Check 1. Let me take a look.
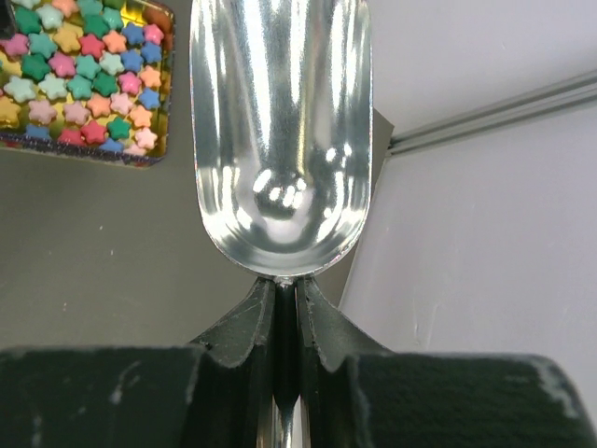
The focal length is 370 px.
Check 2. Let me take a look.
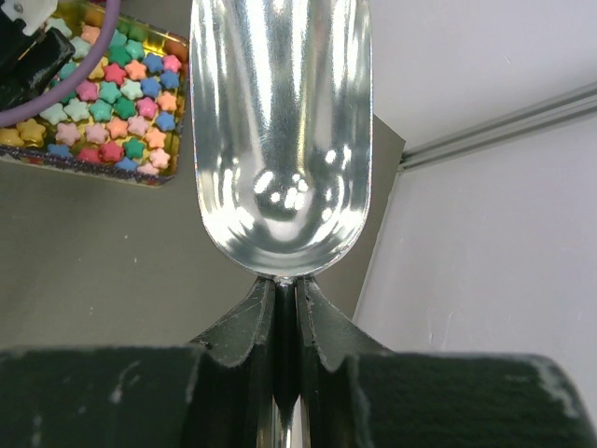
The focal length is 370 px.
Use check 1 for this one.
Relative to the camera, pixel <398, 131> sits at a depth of 676 millimeters.
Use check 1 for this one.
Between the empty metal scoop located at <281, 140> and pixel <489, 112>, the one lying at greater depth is pixel <489, 112>.
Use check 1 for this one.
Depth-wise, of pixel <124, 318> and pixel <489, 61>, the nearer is pixel <124, 318>.
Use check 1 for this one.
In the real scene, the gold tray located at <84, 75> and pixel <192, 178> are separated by 152 millimeters, point to point.
